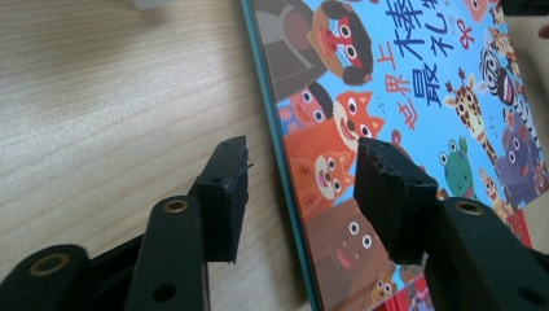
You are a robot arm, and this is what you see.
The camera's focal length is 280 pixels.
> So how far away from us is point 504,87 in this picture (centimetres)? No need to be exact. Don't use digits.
twenty-three centimetres
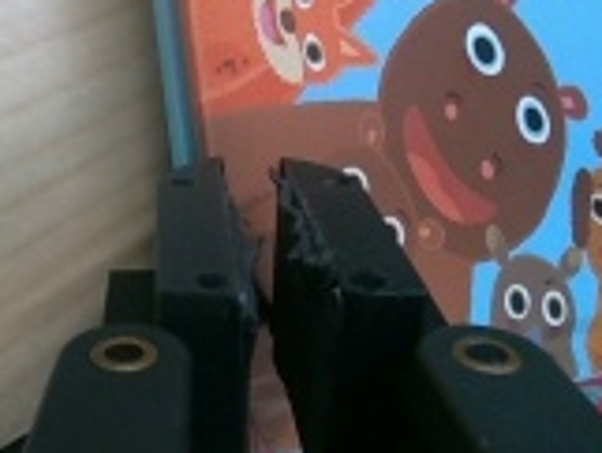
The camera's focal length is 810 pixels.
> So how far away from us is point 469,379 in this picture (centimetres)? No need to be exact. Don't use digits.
seven centimetres
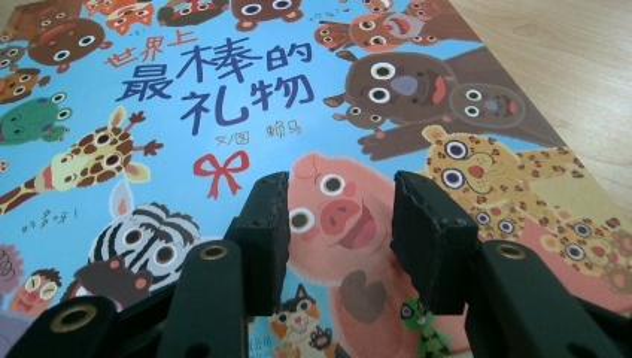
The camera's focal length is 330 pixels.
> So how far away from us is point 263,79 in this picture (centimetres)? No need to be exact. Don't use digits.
sixteen centimetres
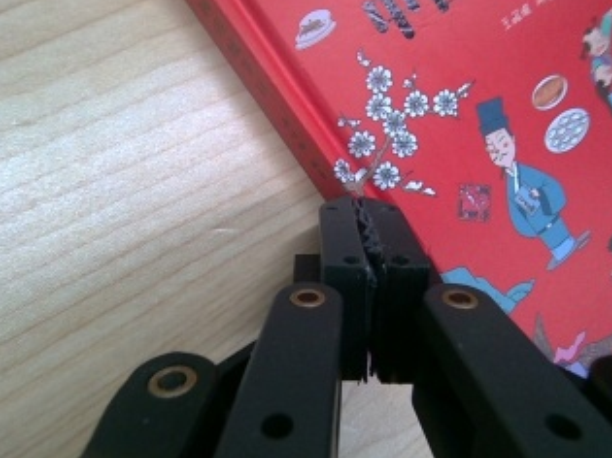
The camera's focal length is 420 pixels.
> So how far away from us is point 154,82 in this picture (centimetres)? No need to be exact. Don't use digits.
ten centimetres
